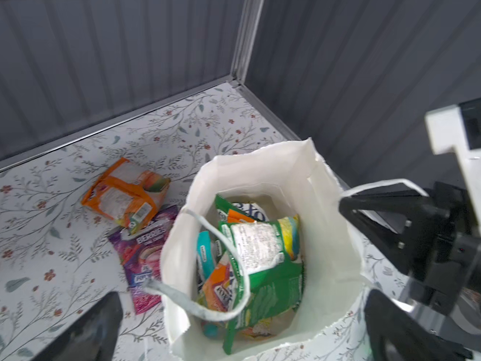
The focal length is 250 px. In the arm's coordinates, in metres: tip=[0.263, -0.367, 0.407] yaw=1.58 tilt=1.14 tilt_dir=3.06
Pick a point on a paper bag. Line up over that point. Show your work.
Paper bag: at (284, 171)
Spot straight below the gripper: (191, 356)
Gap right in the image ≈ 0.097 m
Gap up in the image ≈ 0.192 m
Image right, in the arm's axes = (cos(yaw), sin(yaw)) = (cos(1.58), sin(1.58)) = (-0.009, 1.000)
Image up, in the arm's axes = (-sin(yaw), cos(yaw)) = (-1.000, -0.009)
Move = gap right * image right + gap up * image up = 0.097 * (-0.009, 1.000) + 0.192 * (-1.000, -0.009) = (-0.193, 0.095) m
Goal = tip + move = (0.263, -0.367) + (-0.193, 0.095) = (0.070, -0.272) m
Length of the move = sqrt((-0.193)^2 + 0.095^2) = 0.215 m
Lined up already (within 0.02 m)? 0.215 >= 0.02, so no
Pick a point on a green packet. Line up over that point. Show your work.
Green packet: at (272, 265)
Spot straight below the gripper: (191, 356)
Gap right in the image ≈ 0.083 m
Gap up in the image ≈ 0.080 m
Image right, in the arm's axes = (cos(yaw), sin(yaw)) = (cos(1.58), sin(1.58)) = (-0.009, 1.000)
Image up, in the arm's axes = (-sin(yaw), cos(yaw)) = (-1.000, -0.009)
Move = gap right * image right + gap up * image up = 0.083 * (-0.009, 1.000) + 0.080 * (-1.000, -0.009) = (-0.081, 0.082) m
Goal = tip + move = (0.263, -0.367) + (-0.081, 0.082) = (0.182, -0.285) m
Length of the move = sqrt((-0.081)^2 + 0.082^2) = 0.115 m
Lined up already (within 0.02 m)? 0.115 >= 0.02, so no
